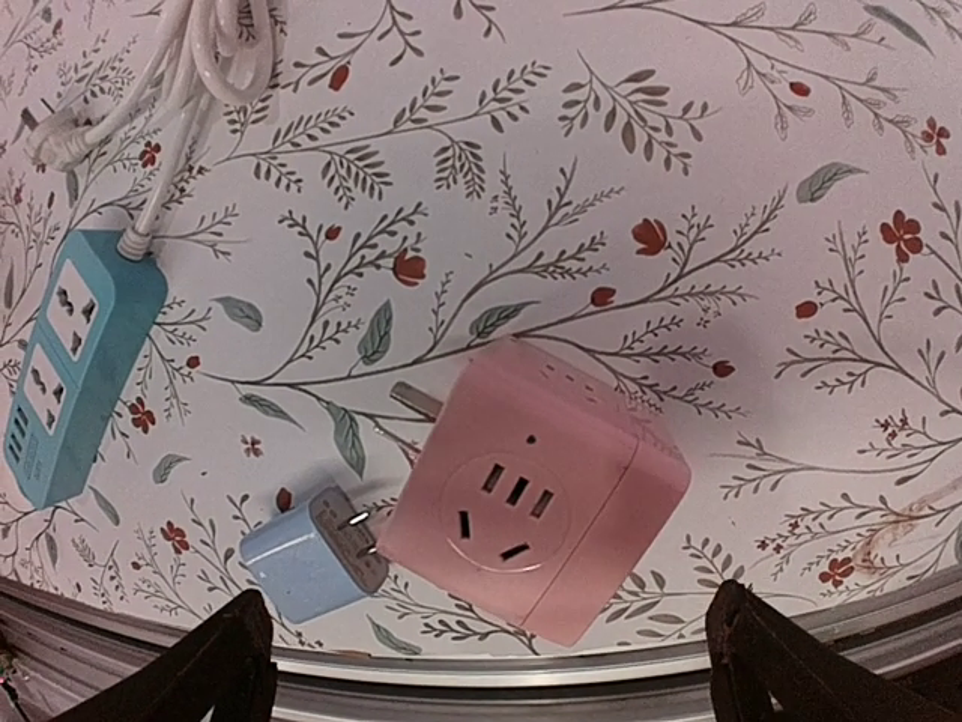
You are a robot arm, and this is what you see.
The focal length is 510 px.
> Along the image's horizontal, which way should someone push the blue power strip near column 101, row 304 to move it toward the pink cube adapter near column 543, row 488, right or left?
Right.
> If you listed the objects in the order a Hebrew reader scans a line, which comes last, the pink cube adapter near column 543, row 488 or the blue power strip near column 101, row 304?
The blue power strip.
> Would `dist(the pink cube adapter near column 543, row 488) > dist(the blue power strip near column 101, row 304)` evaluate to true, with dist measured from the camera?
No.
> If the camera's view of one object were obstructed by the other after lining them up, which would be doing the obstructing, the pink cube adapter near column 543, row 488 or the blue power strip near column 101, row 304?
The pink cube adapter.
